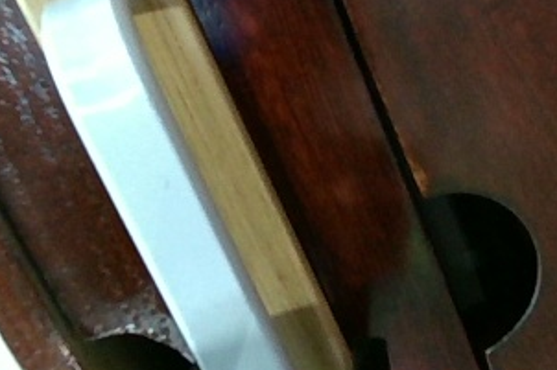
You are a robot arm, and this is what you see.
Question: What would you say the width of the dark round notch at (489, 260) is?
Answer: About 22 mm

Question: distance camera the white bar handle at (176, 232)
Answer: About 117 mm

Question: what is distance between the white bar handle at (176, 232) and the dark round notch at (489, 260)
Answer: About 77 mm

